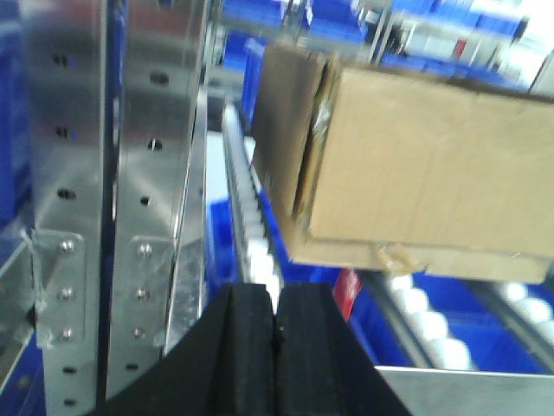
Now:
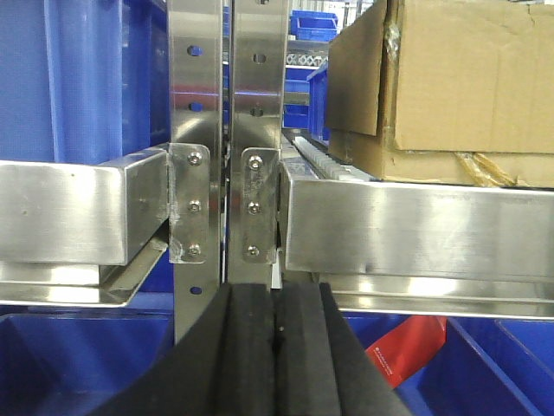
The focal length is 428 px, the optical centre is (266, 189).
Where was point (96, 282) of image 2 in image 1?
out of view
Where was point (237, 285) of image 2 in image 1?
on the gripper
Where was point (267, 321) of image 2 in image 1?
on the gripper
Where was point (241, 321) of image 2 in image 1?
on the gripper
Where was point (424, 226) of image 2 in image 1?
hidden
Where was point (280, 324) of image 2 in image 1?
on the gripper
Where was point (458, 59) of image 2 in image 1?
[390, 150]
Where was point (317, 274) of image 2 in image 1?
out of view
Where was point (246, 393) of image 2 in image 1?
on the gripper
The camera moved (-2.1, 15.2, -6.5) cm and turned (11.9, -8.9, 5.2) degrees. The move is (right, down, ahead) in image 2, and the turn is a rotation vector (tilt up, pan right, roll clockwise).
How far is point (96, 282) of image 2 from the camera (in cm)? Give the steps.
Match in image 1: out of view, so can't triangulate
Depth by eye: about 30.4 cm
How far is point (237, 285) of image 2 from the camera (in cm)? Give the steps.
Match in image 1: it moves with the camera, so can't triangulate
Depth by eye: about 11.0 cm
